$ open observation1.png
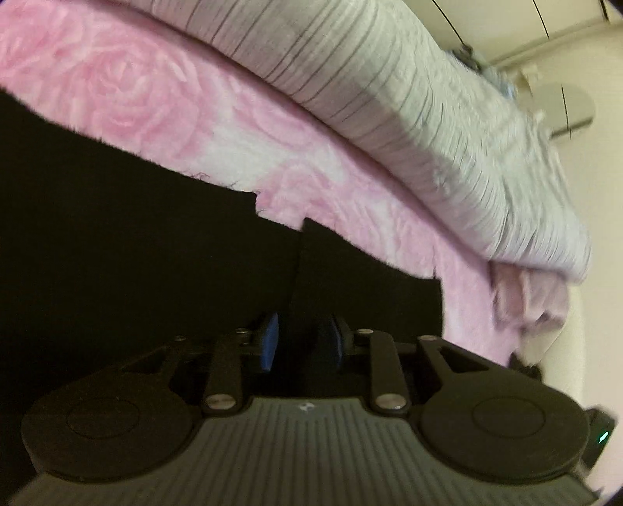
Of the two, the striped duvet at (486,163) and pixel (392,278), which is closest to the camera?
pixel (392,278)

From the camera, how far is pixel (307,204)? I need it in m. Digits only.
0.206

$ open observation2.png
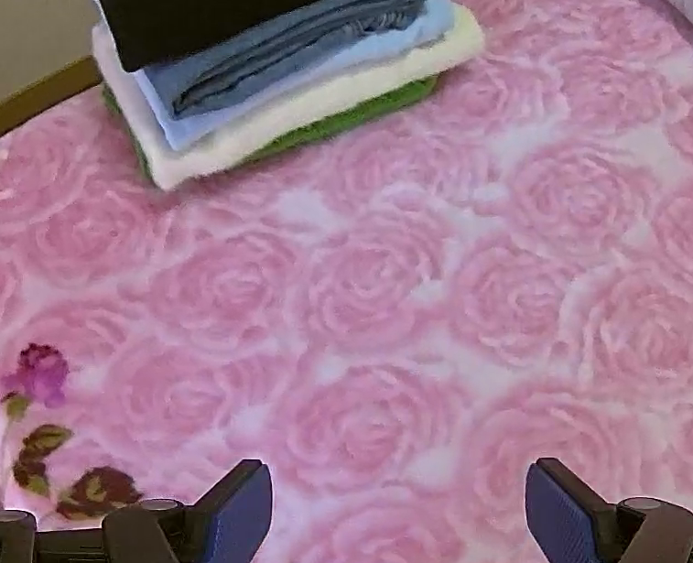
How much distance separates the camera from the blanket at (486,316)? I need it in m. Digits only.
0.501

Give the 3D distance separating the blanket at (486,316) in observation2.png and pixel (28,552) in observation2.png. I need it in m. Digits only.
0.449

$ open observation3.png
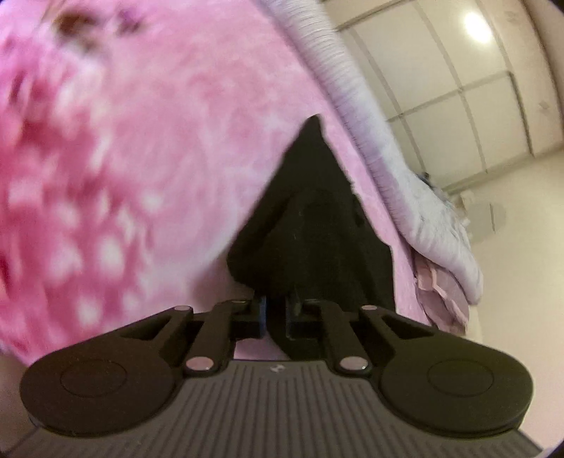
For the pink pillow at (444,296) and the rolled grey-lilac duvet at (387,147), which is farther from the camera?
pink pillow

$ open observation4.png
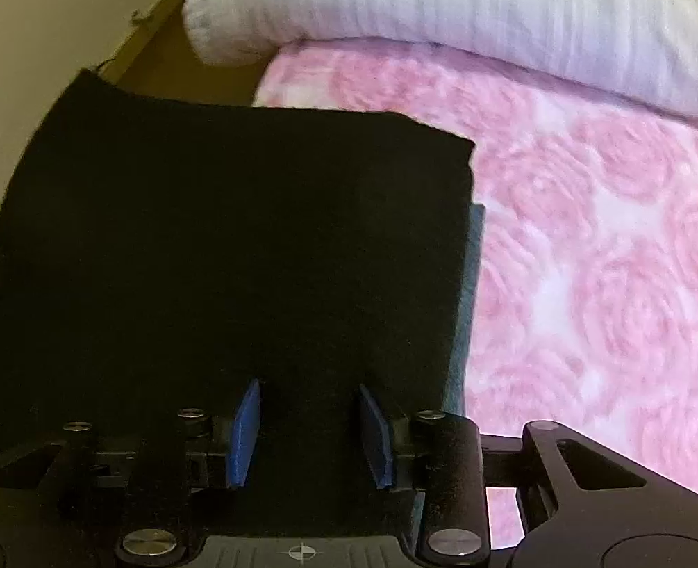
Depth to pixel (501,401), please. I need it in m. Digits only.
0.359

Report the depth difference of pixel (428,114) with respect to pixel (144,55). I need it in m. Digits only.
-0.913

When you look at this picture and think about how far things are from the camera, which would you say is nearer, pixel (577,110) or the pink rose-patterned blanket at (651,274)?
pink rose-patterned blanket at (651,274)

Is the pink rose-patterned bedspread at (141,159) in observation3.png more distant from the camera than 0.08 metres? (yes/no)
Yes

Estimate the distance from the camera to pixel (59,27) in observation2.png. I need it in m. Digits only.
1.479

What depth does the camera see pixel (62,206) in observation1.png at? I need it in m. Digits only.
0.089

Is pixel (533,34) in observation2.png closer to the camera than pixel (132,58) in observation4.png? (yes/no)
Yes

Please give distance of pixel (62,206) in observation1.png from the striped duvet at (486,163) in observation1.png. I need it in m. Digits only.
0.447

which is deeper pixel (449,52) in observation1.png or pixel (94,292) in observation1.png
pixel (449,52) in observation1.png

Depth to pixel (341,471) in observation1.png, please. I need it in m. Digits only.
0.041

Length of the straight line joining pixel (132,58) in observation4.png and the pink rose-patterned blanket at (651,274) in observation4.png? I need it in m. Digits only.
1.491

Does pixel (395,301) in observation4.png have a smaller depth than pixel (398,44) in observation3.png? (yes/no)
Yes

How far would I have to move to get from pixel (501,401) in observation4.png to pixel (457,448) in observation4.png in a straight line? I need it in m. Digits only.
0.295

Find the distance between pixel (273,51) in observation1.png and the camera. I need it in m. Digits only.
0.173

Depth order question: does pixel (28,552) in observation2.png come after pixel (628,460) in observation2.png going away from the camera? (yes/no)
No

